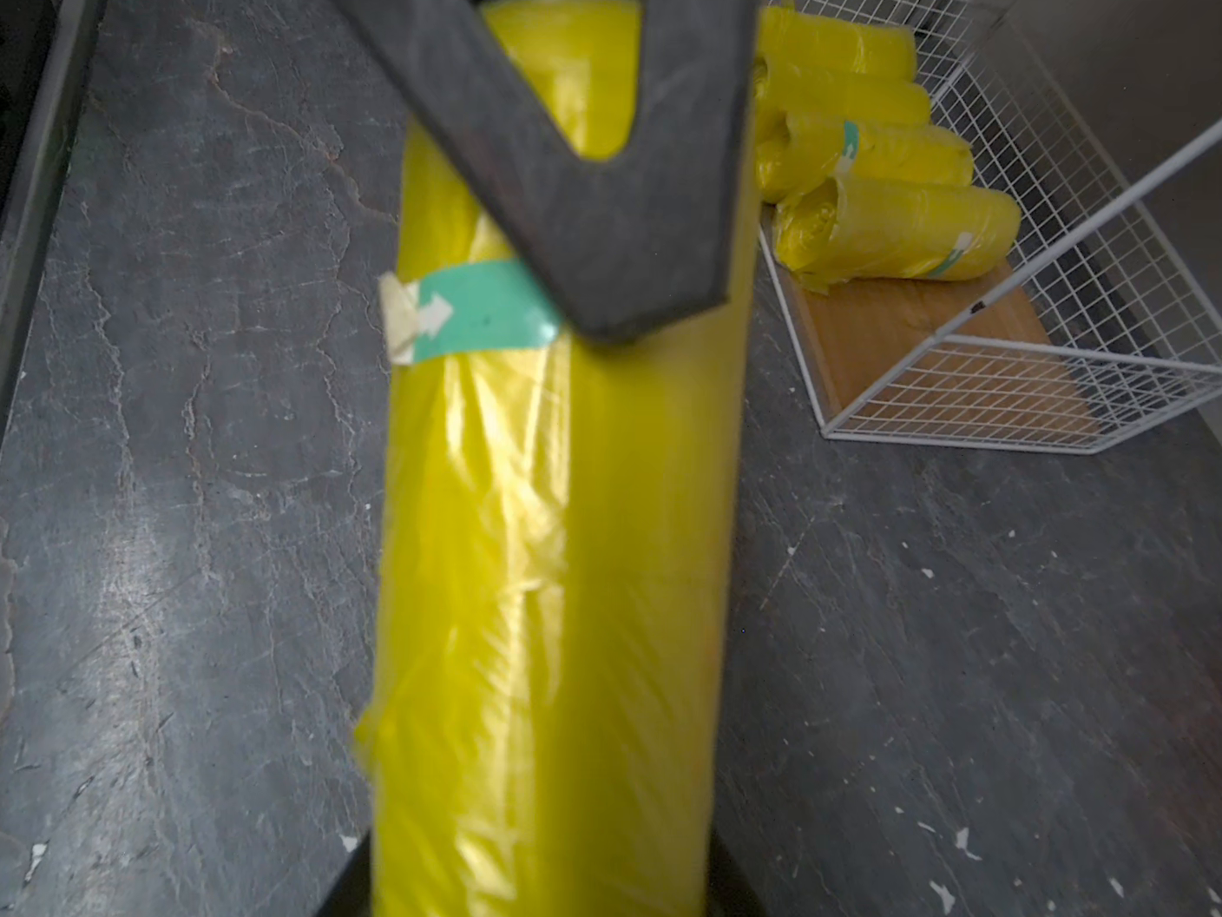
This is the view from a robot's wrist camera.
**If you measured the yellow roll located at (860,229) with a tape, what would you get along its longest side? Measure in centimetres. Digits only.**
14.5

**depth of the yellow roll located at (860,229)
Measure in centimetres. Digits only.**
31.3

